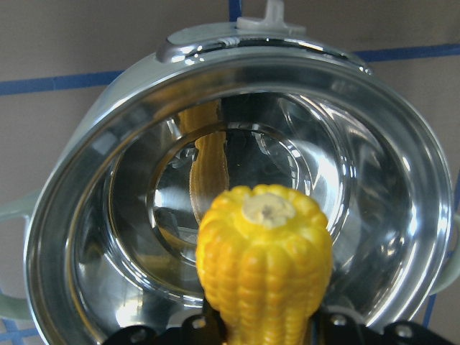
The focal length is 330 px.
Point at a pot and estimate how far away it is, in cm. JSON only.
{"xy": [390, 208], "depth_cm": 22.5}
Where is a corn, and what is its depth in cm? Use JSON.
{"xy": [264, 247], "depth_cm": 10.5}
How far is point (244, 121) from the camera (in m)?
0.24
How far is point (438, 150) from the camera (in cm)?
18.0
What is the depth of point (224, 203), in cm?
11.6
